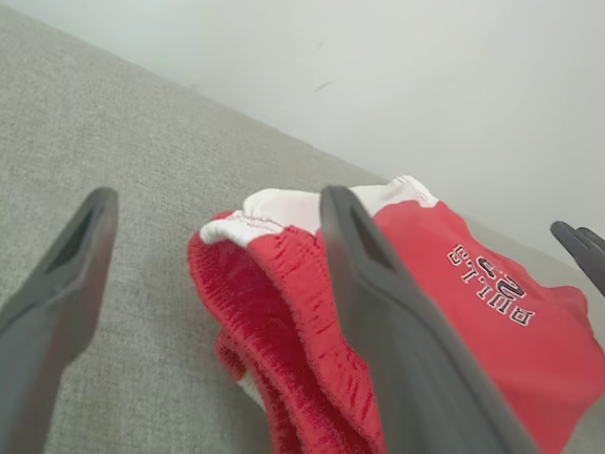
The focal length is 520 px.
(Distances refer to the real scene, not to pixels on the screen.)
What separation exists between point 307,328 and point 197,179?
132 millimetres

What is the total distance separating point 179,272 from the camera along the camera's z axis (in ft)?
0.667

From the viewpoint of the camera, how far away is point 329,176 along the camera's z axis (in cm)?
36.9

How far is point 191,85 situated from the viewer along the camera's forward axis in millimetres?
507

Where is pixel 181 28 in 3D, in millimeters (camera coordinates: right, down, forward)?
(-114, -191, 463)

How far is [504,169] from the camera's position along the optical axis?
0.690 metres

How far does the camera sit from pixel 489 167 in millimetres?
682

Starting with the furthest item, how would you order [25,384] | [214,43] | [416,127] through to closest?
[416,127] > [214,43] > [25,384]

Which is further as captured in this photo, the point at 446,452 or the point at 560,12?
the point at 560,12

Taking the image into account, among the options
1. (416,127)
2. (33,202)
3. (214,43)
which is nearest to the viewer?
(33,202)

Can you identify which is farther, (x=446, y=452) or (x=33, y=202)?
(x=33, y=202)

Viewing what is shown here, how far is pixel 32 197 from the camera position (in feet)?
0.591

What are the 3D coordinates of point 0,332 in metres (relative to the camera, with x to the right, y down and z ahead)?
(-0.042, 0.015, 0.065)

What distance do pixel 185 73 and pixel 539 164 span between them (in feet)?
1.545

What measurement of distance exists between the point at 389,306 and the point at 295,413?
0.082 m

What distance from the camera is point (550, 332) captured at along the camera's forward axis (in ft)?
1.116

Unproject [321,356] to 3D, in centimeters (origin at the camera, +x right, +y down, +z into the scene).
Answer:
(0.5, 3.6, 14.8)

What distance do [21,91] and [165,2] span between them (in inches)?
10.52

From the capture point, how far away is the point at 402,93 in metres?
0.574

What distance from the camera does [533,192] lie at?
0.733 meters

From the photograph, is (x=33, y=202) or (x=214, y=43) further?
(x=214, y=43)

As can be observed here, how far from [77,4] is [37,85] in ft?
0.811

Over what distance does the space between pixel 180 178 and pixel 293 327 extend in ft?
0.385
